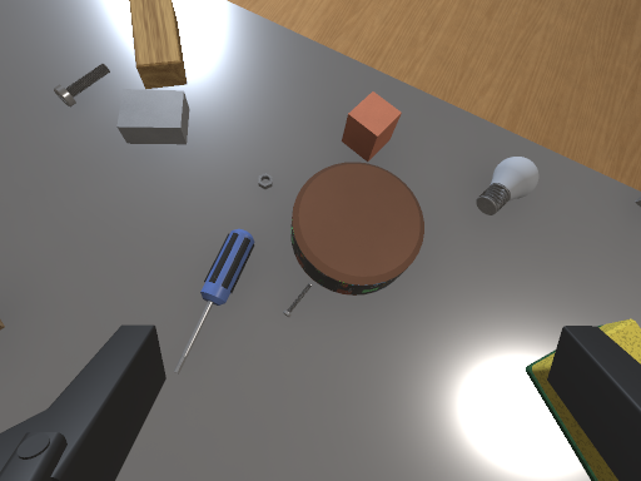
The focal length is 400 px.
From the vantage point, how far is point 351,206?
0.825 feet

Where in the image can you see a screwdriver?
[222,278]

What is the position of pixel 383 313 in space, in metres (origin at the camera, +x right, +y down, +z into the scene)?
(0.042, 0.049, 0.265)

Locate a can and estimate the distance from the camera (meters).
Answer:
(356, 228), 0.246 meters

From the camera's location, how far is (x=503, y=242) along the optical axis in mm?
292

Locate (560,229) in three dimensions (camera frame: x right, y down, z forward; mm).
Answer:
(181, -8, 301)

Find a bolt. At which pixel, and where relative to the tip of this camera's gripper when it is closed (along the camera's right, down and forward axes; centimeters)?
(297, 301), offset (-2.5, 0.9, 15.3)

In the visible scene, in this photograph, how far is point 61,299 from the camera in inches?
9.77

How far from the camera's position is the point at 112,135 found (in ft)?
0.960

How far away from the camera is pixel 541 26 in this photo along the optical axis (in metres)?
1.447

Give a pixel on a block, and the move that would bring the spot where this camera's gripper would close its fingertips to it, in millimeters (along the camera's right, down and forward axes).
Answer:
(369, 125), offset (25, -110, 172)

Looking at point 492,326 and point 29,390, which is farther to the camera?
point 492,326

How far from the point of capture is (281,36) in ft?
1.124

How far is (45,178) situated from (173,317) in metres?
0.136

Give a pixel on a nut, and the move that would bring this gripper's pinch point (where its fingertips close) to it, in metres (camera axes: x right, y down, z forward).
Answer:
[266,177], offset (-0.049, -0.076, 0.184)

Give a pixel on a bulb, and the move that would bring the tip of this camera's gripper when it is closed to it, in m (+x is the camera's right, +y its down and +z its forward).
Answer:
[508,184], offset (0.123, -0.069, 0.176)

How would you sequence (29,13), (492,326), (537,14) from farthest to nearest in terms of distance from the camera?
(537,14)
(29,13)
(492,326)

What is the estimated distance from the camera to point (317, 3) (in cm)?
138.1

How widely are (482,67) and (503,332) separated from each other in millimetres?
1330

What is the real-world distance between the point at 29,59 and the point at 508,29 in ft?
5.117

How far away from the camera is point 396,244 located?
245mm

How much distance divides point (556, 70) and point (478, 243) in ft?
4.654

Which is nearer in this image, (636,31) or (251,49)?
(251,49)
